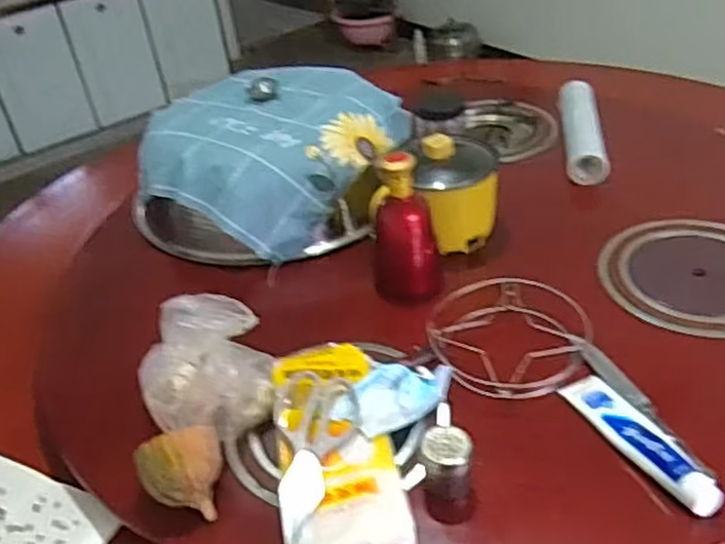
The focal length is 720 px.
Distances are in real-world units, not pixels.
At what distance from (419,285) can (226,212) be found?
310 mm

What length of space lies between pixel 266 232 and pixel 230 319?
11.88 inches

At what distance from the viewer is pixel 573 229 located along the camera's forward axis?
1132mm

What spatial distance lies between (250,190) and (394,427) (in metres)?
0.454

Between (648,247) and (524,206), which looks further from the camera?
(524,206)

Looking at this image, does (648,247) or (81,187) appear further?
(81,187)

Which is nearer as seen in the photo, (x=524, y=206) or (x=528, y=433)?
(x=528, y=433)

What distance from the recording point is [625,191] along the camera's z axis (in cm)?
119.9

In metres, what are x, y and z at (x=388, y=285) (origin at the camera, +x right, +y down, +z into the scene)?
(0.037, 0.019, 1.017)

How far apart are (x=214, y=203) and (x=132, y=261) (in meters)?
0.180

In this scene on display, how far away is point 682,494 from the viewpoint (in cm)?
71.1

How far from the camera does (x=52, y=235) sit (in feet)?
4.660

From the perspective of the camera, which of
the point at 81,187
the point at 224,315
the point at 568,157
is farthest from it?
the point at 81,187

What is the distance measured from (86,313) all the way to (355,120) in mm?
510

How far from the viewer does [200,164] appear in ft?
3.619

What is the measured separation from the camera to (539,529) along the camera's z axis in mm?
721

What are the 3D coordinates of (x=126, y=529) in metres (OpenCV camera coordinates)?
(-0.263, 0.288, 0.808)

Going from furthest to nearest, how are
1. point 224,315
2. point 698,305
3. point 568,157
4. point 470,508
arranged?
point 568,157 > point 698,305 > point 224,315 > point 470,508

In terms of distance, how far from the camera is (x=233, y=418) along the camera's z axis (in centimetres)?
82.8

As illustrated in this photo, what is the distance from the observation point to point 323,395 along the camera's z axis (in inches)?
32.33

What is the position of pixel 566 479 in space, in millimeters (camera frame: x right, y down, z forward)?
(215, 220, 764)

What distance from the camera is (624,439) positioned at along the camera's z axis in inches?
30.53

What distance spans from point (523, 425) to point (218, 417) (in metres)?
0.350
